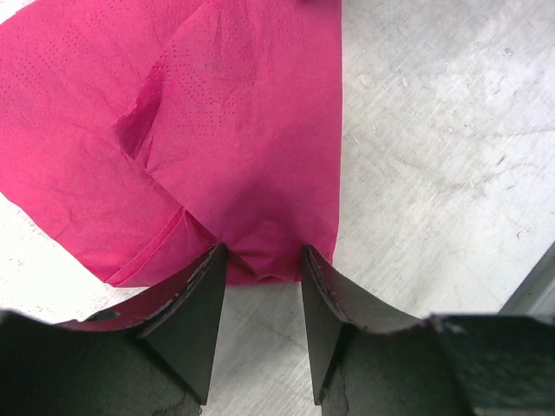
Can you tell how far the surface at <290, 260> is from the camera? around 15cm
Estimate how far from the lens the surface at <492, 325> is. around 3cm
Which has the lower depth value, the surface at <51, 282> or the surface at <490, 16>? the surface at <51, 282>
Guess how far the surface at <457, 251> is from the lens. around 18cm
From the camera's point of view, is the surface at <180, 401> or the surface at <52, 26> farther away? the surface at <52, 26>
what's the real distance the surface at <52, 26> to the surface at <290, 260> around 14cm
